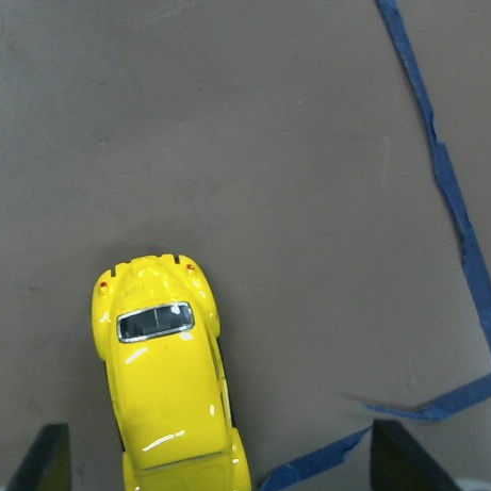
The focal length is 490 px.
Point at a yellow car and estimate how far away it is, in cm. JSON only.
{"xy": [153, 308], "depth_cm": 17.3}
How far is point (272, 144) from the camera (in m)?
0.20
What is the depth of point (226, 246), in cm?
20.1
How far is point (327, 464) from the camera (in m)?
0.21
